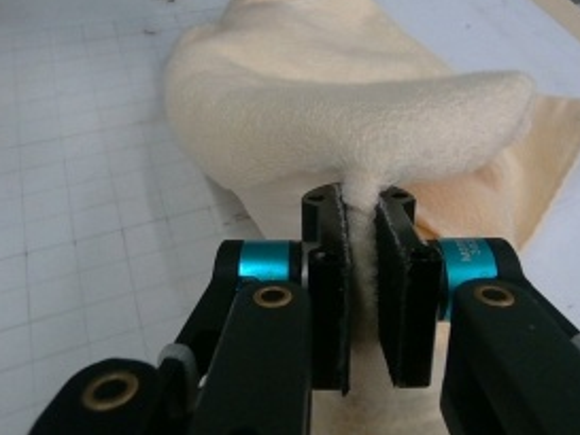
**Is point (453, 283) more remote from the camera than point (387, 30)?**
no

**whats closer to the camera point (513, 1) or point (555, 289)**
point (555, 289)

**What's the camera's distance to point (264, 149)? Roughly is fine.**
around 172 millimetres

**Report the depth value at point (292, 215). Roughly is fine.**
around 177 millimetres

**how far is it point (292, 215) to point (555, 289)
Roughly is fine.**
around 167 millimetres

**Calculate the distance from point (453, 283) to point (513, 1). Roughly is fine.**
around 457 millimetres

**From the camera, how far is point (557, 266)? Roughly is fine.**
around 257 millimetres

